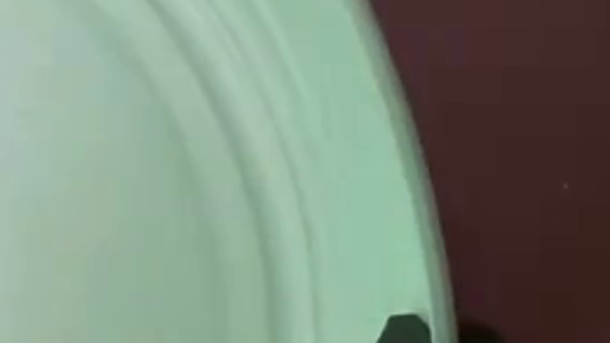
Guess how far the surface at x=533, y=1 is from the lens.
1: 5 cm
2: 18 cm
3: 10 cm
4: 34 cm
4: 34 cm
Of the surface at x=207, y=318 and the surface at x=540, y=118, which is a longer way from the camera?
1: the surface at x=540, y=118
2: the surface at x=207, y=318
1: the surface at x=540, y=118
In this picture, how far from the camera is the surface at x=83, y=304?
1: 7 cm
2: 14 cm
2: 14 cm
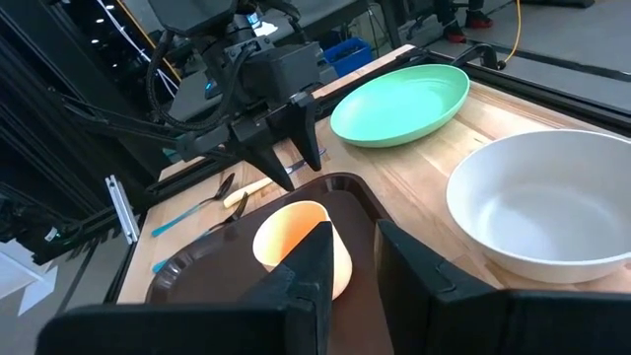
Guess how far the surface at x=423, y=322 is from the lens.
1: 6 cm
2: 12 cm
1: 6 cm
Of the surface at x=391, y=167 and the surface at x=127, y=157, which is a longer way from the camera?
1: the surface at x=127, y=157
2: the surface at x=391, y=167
1: the surface at x=127, y=157
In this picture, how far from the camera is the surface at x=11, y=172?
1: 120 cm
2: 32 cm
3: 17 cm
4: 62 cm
4: 62 cm
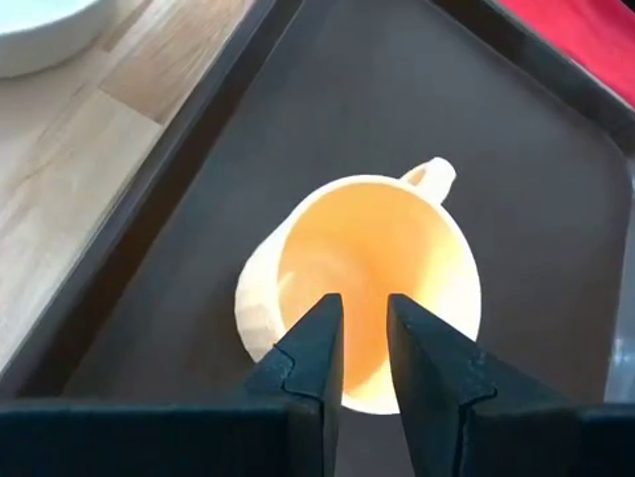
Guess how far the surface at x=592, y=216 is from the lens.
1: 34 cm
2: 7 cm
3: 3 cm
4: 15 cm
1: 34 cm
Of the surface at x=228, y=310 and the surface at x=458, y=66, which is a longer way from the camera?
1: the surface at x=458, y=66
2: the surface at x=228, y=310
1: the surface at x=458, y=66
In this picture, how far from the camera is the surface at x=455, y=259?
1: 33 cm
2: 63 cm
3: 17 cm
3: 17 cm
